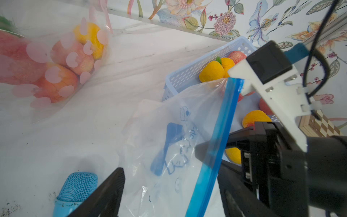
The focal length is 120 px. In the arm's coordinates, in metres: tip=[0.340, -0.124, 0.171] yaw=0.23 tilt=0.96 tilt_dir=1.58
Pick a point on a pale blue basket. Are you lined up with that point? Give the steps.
Pale blue basket: pixel (187, 75)
Where the gripper would land, going straight down: (147, 171)
Error right in the image ≈ 0.076 m
Error up in the image ≈ 0.198 m
Image right, in the arm's axes = (cos(yaw), sin(yaw)) = (cos(0.23), sin(0.23)) = (0.974, 0.228)
Image up, in the arm's axes = (-sin(yaw), cos(yaw)) = (-0.228, 0.974)
Move = error right × image right + error up × image up = 0.076 × (0.974, 0.228) + 0.198 × (-0.228, 0.974) = (0.029, 0.210) m
Target = tip + move = (0.340, -0.124) + (0.029, 0.210) = (0.369, 0.086) m
Distance to move = √(0.029² + 0.210²) = 0.212 m
Lined up (within 0.02 m)? 0.212 ≥ 0.02, so no
